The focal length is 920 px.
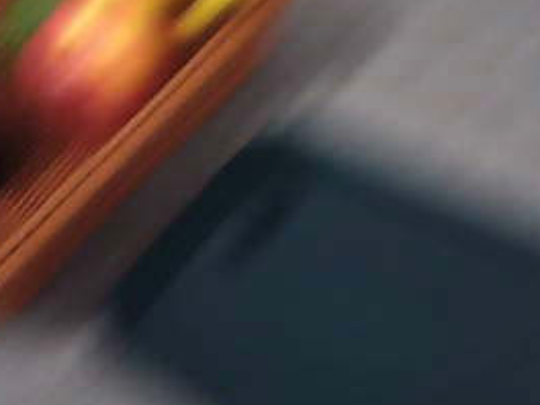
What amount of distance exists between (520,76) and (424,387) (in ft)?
0.669

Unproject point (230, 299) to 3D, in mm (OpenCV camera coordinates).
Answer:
(-19, 47, 447)

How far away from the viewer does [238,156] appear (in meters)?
0.508

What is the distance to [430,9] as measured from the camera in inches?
22.64

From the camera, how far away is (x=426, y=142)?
1.653ft

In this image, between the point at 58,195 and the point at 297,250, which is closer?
the point at 58,195

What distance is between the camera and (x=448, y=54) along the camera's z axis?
0.547 m

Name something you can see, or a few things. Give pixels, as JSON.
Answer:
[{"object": "basket", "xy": [27, 91]}]

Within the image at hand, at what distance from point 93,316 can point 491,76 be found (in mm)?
255

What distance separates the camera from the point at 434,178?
484mm

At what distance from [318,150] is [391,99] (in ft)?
0.181

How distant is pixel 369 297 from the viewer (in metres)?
0.439

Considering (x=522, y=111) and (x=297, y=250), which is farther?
(x=522, y=111)

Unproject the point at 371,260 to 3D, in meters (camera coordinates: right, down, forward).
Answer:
(0.048, 0.028, 0.453)

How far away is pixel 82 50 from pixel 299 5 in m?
0.172

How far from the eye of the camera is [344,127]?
0.517 metres

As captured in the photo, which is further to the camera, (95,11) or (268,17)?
(268,17)

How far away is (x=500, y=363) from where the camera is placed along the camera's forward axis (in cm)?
40.9
